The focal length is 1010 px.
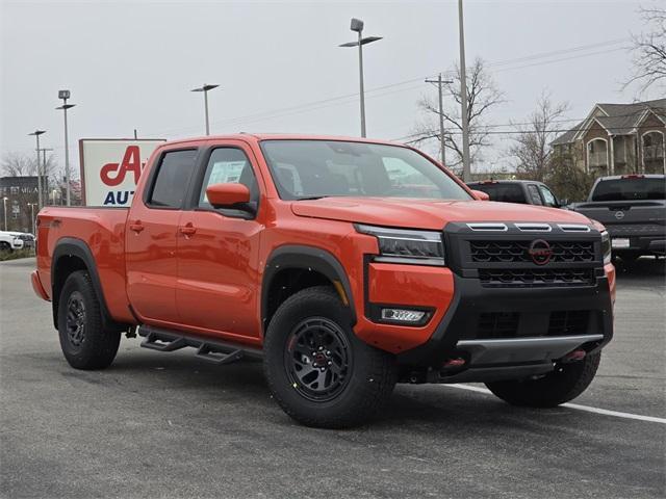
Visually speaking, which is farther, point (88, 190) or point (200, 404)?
point (88, 190)

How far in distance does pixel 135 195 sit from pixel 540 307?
373 centimetres

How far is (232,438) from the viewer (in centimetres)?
578

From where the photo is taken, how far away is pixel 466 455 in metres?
5.35

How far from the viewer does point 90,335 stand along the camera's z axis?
834cm

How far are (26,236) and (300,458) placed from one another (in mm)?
42590

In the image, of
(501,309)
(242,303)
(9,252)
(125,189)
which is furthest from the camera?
(9,252)

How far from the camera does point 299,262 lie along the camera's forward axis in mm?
6062

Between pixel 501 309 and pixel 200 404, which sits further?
pixel 200 404

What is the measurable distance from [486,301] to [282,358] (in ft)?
4.40

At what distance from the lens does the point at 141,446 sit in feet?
18.3

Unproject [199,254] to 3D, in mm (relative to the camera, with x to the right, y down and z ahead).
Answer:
(-924, 32, 6980)

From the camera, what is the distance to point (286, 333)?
6.07 meters

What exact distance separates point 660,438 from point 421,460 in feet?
4.93

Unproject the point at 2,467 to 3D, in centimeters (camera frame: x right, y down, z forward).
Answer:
(-170, 112, 519)

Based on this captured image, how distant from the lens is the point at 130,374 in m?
8.37

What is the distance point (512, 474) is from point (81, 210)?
5033mm

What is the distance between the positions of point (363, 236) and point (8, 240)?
4118cm

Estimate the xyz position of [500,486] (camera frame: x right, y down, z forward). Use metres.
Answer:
(0.78, 1.11, 4.73)

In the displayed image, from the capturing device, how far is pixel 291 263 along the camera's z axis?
6.11m

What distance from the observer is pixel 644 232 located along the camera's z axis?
58.5 feet

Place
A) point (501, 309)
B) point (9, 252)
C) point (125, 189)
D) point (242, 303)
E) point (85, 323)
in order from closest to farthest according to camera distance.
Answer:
1. point (501, 309)
2. point (242, 303)
3. point (85, 323)
4. point (125, 189)
5. point (9, 252)

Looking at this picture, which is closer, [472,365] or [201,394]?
[472,365]
